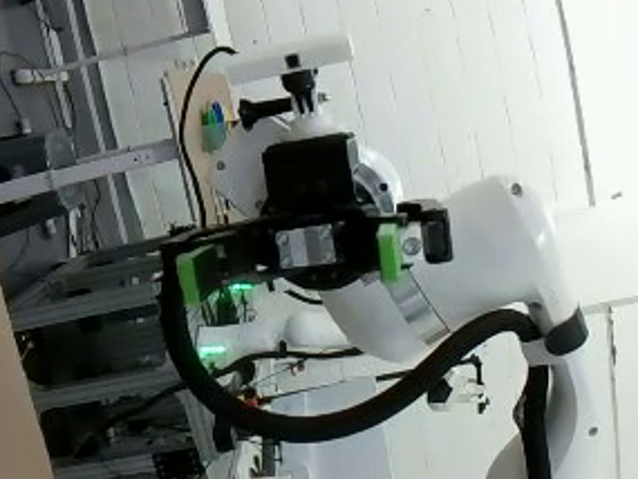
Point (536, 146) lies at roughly 4.18 m from the camera.
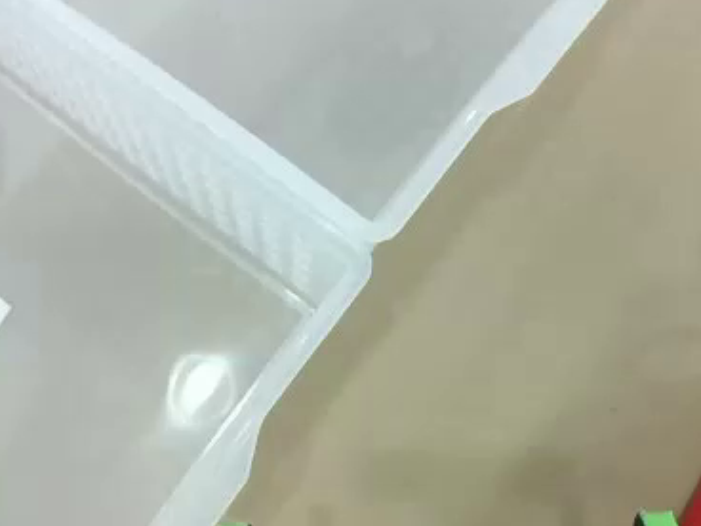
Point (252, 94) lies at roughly 0.28 m from the camera.
